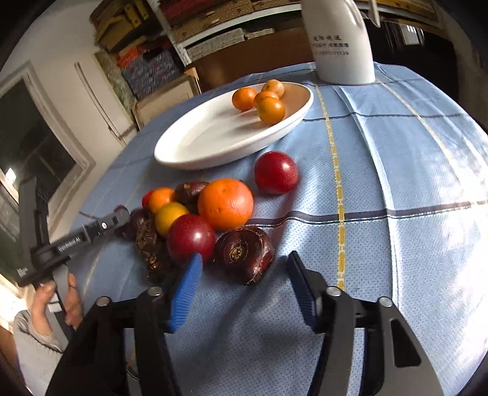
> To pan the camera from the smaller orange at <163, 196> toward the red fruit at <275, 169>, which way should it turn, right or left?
right
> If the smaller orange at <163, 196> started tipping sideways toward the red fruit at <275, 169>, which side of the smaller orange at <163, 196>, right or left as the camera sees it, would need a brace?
right
